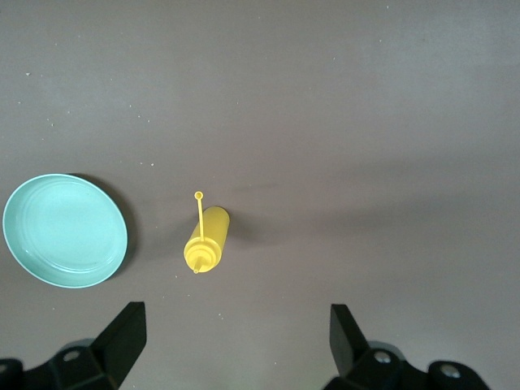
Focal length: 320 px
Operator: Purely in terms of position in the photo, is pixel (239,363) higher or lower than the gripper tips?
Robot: lower
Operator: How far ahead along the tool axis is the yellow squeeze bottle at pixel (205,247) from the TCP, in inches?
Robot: roughly 8.7 inches
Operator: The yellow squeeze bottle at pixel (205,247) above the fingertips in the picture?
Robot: yes
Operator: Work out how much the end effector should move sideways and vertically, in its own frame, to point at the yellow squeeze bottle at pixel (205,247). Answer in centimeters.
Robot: left: 5.7 centimeters, down: 2.9 centimeters
